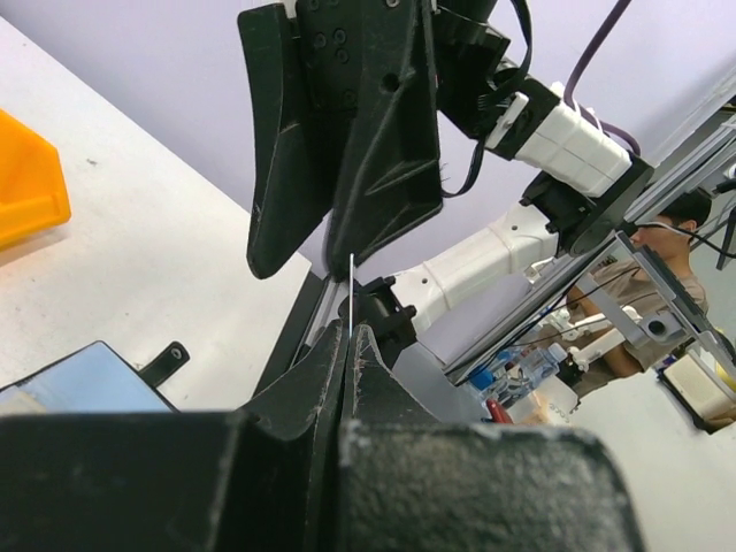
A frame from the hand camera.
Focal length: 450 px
Q: Say the depth of pixel (235, 342). (Unit: cm)
A: 51.1 cm
Q: How far is pixel (604, 329) from where the picture was taken in cm?
A: 143.5 cm
Q: Which lies at the greater depth: pixel (629, 427) or pixel (514, 269)?
A: Pixel (629, 427)
